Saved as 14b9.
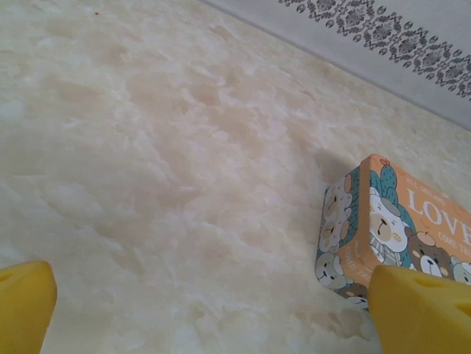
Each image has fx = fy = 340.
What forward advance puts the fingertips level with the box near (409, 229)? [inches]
Along where the gripper points, the separation between its tips and the box near (409, 229) is 6.9 inches.
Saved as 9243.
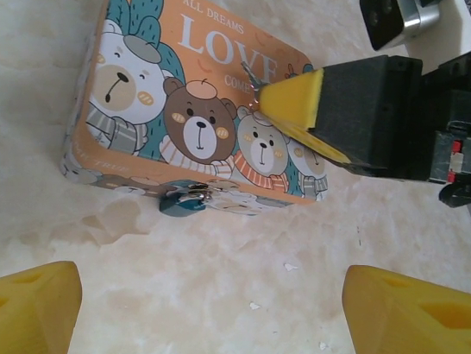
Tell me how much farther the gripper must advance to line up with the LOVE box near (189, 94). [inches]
Moving straight along its axis, the tool tip reaches the level of the LOVE box near (189, 94) after 5.0 inches.
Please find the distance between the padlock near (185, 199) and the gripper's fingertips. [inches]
Distance from the fingertips to the padlock near (185, 199): 5.2 inches.
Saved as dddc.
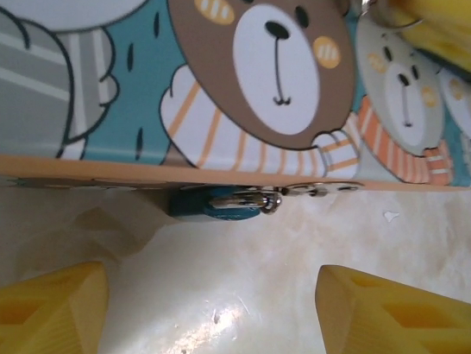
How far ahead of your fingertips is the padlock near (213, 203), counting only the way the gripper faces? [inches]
The approach depth from the fingertips to the padlock near (213, 203) is about 0.6 inches.
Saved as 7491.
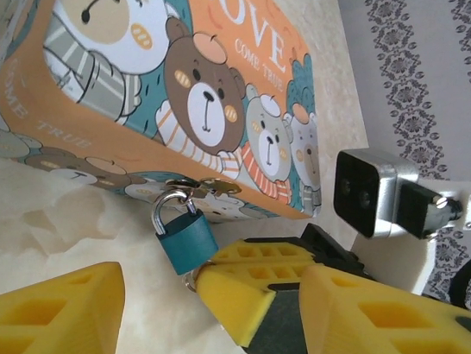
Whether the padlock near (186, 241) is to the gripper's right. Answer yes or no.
no
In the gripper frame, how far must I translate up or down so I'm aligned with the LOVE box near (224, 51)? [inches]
The up/down move of the end effector in its own frame that lines it up with the LOVE box near (224, 51) is 1.9 inches up.
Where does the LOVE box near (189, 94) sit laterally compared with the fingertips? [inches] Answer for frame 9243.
Laterally, the LOVE box near (189, 94) lies away from the gripper tips by 0.5 inches to the left.
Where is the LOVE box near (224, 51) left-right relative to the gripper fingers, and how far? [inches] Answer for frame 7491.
The left/right gap between the gripper fingers and the LOVE box near (224, 51) measures 0.2 inches to the right.
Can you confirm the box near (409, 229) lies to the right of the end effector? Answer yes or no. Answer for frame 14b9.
yes
